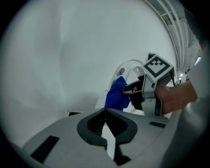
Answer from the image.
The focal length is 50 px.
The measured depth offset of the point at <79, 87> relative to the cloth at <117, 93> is 31.5 cm.
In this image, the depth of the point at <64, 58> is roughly 34.7 cm.
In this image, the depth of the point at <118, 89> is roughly 18.3 cm.
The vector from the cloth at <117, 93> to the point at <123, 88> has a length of 3.1 cm.
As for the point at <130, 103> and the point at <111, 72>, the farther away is the point at <111, 72>.
